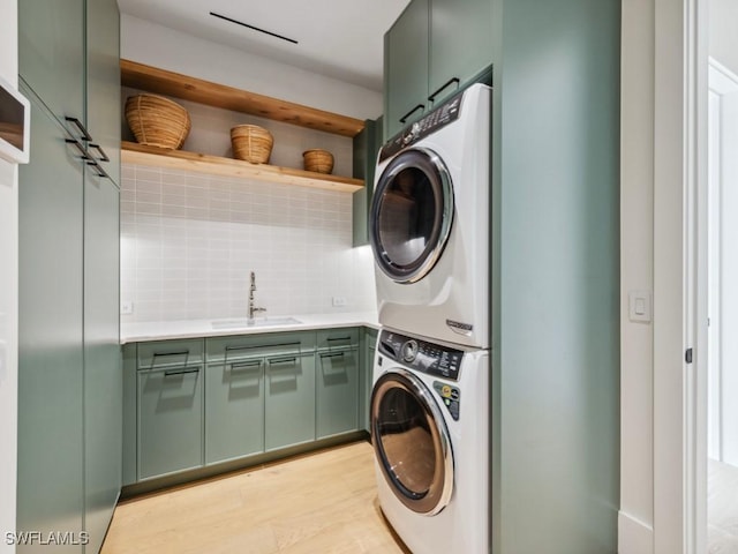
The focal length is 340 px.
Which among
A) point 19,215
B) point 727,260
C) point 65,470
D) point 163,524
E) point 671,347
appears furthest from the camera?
point 727,260

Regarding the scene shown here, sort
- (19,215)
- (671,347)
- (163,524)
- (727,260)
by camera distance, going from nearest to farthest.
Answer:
(19,215), (671,347), (163,524), (727,260)

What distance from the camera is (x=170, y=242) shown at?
2.37m

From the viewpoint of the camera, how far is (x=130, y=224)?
2.26 metres

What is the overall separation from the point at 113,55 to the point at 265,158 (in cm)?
92

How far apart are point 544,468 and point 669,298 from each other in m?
0.81

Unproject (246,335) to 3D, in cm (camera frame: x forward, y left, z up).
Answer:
(211, 76, -36)

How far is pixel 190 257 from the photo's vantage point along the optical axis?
2436 mm

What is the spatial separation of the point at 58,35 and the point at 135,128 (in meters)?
1.13

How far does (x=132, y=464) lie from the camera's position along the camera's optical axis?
1.86 meters

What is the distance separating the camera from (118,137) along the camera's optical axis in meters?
1.80

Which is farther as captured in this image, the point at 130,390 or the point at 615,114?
the point at 130,390

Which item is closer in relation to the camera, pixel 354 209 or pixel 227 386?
pixel 227 386

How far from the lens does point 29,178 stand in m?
0.86

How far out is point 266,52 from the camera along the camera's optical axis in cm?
254

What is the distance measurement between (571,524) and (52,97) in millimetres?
2284

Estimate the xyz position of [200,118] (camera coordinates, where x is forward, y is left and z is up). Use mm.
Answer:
(2449, 1208, 1134)

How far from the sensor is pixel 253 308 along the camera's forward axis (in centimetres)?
259

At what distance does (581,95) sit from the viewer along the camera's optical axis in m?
1.37

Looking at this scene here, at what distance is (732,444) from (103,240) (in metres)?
3.74

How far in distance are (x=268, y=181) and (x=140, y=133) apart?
34.0 inches

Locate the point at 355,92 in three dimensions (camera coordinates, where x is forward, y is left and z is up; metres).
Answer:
(2.95, 0.11, 1.59)

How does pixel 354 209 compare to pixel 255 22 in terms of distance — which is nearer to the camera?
pixel 255 22
